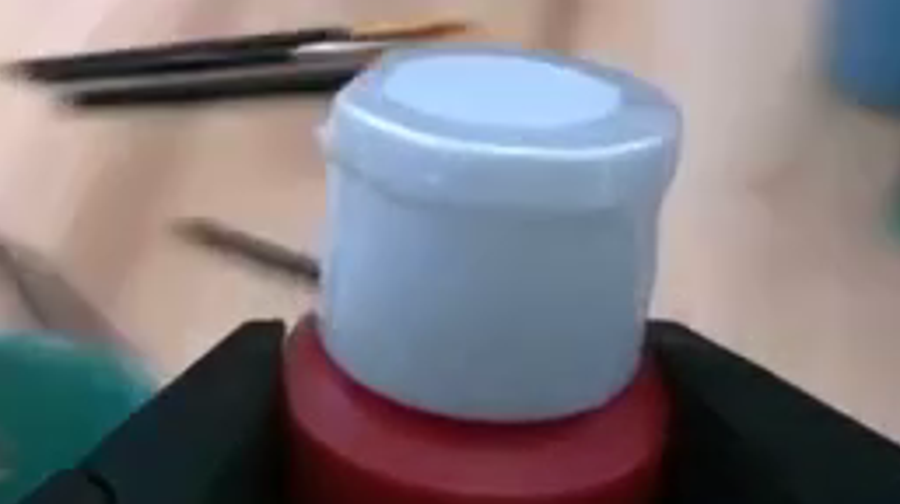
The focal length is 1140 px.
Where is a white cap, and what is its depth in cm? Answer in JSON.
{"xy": [499, 145], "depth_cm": 7.6}
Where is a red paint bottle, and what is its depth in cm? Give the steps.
Pixel: (474, 390)
Edges: (290, 421), (664, 442)
Size in pixels = sqrt((664 - 290)^2 + (442 - 421)^2) = 375 px
True size: about 2.8 cm
Distance from the camera = focal length * true size / size in pixels = 1140 * 2.8 / 375 = 8.5 cm
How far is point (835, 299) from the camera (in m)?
0.34
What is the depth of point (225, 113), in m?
0.41
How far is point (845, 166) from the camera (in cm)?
38.0
